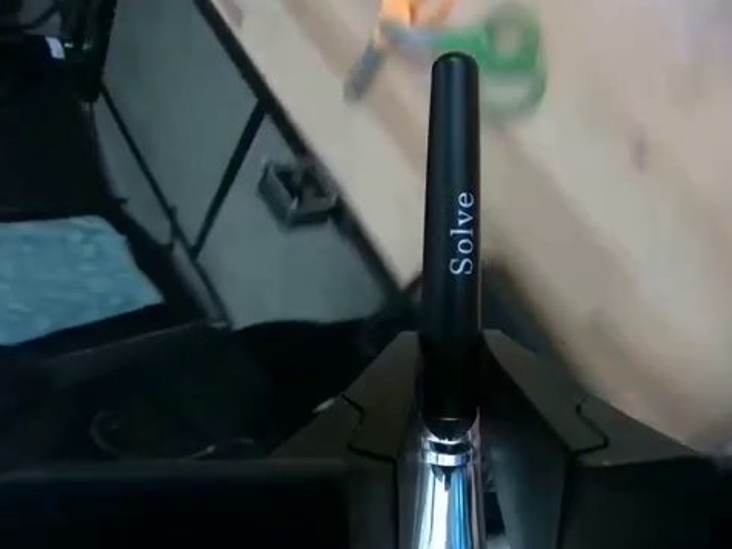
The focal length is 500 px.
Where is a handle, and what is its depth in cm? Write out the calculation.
Pixel: (452, 200)
Edges: (450, 53), (450, 437)
Size in the image = 437 - 53 = 384 px
True size ≈ 7.9 cm
Distance = focal length × true size / size in the image = 500 × 7.9 / 384 = 10.3 cm
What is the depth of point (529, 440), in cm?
7.7
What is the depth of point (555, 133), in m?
0.282
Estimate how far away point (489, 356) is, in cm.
10.1
